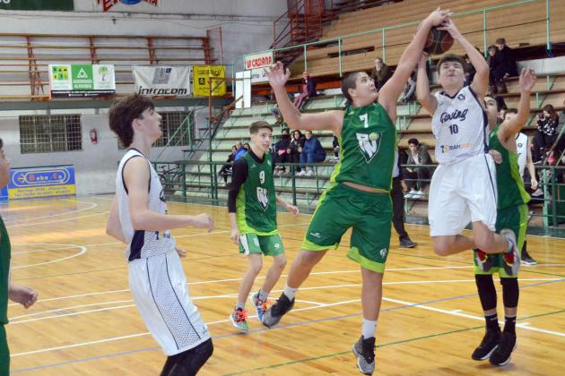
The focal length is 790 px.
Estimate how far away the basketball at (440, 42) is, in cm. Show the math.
Opposite edges: (426, 41), (453, 41)
Physical size ≈ 17.9 cm
Size in the image = 453 - 426 = 27 px
Depth = focal length × physical size / size in the image = 790 × 17.9 / 27 = 523.7 cm
